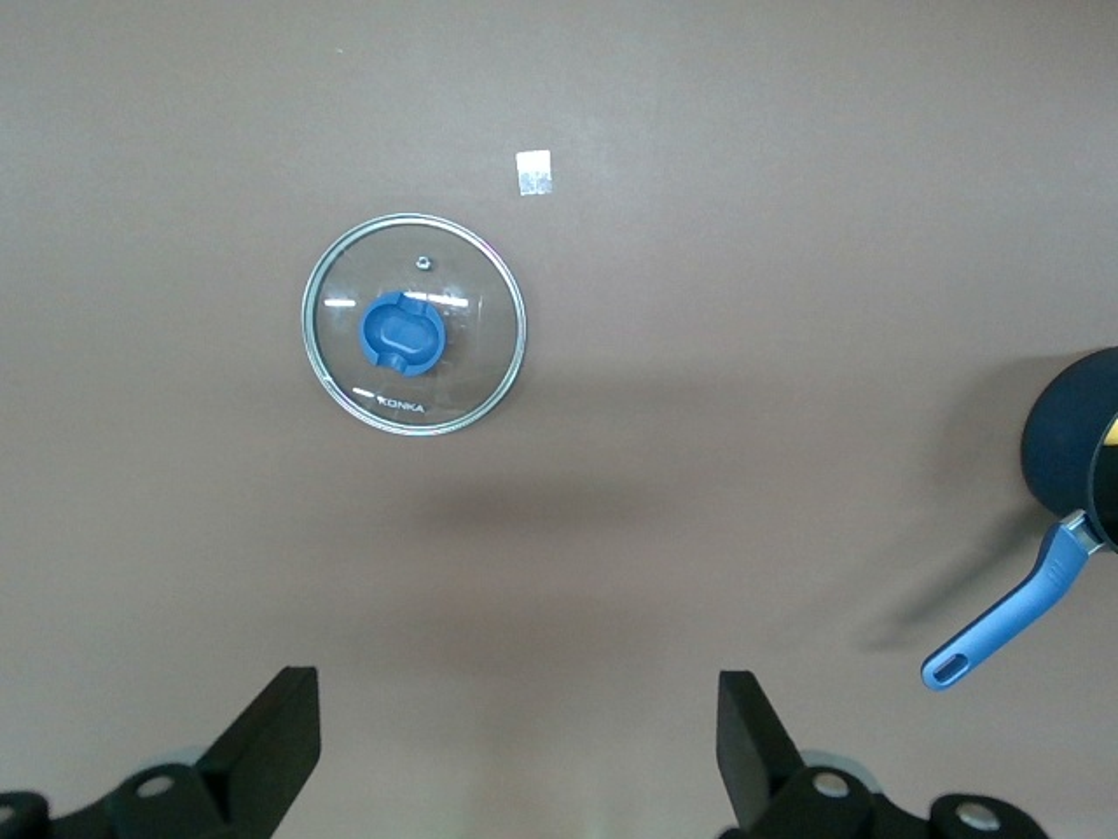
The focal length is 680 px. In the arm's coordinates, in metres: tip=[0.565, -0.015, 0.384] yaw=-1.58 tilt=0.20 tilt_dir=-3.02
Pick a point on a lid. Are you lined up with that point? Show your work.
Lid: pixel (413, 306)
Going straight down, the gripper lands at: (537, 368)
Offset right in the picture: about -0.087 m
Offset up in the picture: about 0.056 m
Picture right, in the arm's axes = (cos(yaw), sin(yaw)) = (cos(-1.58), sin(-1.58)) = (-0.009, -1.000)
Picture up, in the arm's axes = (-sin(yaw), cos(yaw)) = (1.000, -0.009)
Move = offset right * picture right + offset up * picture up = -0.087 * (-0.009, -1.000) + 0.056 * (1.000, -0.009) = (0.057, 0.086) m
Goal = tip + move = (0.565, -0.015) + (0.057, 0.086) = (0.622, 0.071) m
Length of the move = sqrt(0.057^2 + 0.086^2) = 0.103 m
Lined up (within 0.02 m)? 0.103 >= 0.02, so no
